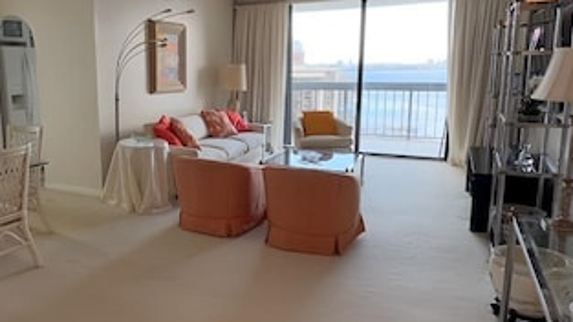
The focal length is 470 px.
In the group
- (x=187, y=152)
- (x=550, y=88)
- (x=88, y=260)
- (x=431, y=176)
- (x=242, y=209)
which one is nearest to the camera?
(x=550, y=88)

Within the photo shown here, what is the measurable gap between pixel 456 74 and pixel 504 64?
2324 mm

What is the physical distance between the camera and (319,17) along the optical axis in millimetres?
7436

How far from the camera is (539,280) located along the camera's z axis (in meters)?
1.86

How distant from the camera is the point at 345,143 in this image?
608cm

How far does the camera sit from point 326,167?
467 centimetres

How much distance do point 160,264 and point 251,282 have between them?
0.68 metres

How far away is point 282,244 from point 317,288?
62cm

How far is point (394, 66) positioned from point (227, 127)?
3.14m

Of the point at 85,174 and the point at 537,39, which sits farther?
the point at 85,174

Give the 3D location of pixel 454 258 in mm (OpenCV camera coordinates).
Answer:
(1137, 694, 3714)

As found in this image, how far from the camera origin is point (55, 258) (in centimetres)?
318

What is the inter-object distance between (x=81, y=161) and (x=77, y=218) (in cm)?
94

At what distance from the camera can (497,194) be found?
3.77 m

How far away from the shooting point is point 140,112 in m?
5.27

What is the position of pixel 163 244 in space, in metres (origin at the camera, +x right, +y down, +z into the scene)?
(-0.98, 0.66, 3.59)

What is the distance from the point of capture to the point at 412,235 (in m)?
4.14

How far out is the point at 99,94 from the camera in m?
4.58

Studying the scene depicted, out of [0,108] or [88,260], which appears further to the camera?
[0,108]

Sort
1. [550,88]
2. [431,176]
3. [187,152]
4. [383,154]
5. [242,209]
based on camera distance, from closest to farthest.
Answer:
[550,88] < [242,209] < [187,152] < [431,176] < [383,154]

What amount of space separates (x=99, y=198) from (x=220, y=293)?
2.40 meters

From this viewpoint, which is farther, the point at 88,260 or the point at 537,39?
the point at 537,39

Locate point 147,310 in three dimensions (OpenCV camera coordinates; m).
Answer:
(-0.82, 0.87, 2.63)
